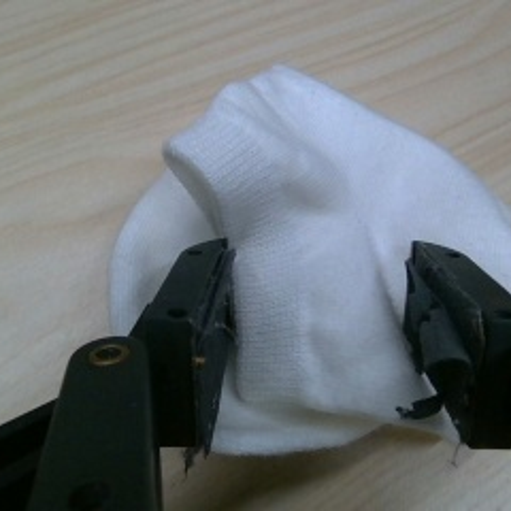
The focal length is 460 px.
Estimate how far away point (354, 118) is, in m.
0.112
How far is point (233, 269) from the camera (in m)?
0.090
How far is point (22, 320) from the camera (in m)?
0.107
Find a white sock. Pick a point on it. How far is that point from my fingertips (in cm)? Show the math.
Where the fingertips would meet: at (320, 286), depth ~ 11.4 cm
White sock: at (320, 186), depth ~ 9.5 cm
Ahead = object depth - fingertip depth = 9.5 - 11.4 = -1.9 cm
Right of the fingertips ~ -0.2 cm
Down from the fingertips ~ -2.2 cm
Straight-line distance = sqrt(ahead**2 + right**2 + down**2) = sqrt((-1.9)**2 + (-0.2)**2 + (-2.2)**2) = 2.9 cm
